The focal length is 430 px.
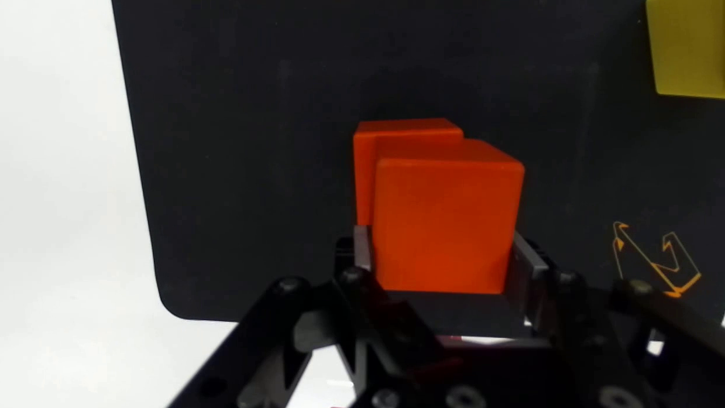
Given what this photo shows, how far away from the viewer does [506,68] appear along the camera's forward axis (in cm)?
24.0

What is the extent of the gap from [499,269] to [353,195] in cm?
13.2

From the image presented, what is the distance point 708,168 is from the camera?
0.827 feet

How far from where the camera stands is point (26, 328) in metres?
0.327

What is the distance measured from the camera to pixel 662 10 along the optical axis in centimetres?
20.5

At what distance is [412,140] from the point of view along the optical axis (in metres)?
0.179

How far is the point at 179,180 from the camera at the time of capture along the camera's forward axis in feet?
0.906

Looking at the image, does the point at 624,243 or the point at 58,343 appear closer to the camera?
the point at 624,243

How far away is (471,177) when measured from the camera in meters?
0.143

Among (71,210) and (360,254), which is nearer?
(360,254)

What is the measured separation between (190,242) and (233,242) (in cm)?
3.1

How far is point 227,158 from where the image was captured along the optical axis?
0.269 metres

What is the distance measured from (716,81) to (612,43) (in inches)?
2.51

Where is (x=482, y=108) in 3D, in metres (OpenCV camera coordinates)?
(0.070, -0.056, 0.248)

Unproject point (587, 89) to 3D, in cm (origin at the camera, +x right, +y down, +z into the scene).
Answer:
(12.7, -6.4, 24.2)

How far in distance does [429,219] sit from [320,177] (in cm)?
13.2

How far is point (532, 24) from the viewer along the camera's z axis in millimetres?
232

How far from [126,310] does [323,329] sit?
25.5 centimetres

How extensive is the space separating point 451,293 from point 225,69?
0.661 feet

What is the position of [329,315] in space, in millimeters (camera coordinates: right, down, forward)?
(-9, 32, 123)

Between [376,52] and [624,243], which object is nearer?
[376,52]

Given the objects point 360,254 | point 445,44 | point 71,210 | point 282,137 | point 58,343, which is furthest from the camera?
point 58,343

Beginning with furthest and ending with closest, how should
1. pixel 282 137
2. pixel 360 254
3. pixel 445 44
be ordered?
pixel 282 137 > pixel 445 44 > pixel 360 254
